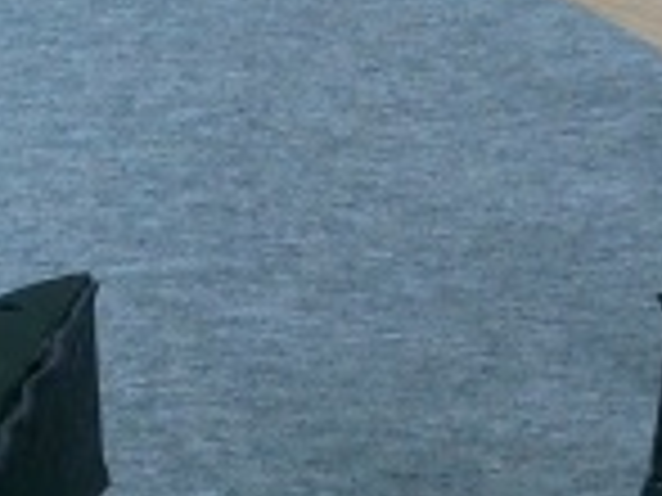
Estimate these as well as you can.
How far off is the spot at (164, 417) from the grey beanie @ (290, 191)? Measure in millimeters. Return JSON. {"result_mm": 43}
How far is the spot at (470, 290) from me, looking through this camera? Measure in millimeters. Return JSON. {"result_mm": 154}
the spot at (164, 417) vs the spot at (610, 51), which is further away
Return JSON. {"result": "spot at (610, 51)"}
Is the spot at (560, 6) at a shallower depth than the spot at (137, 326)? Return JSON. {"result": false}
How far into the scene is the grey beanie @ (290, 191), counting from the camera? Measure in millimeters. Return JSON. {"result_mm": 160}
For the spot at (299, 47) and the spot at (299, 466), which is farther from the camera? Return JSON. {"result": "spot at (299, 47)"}
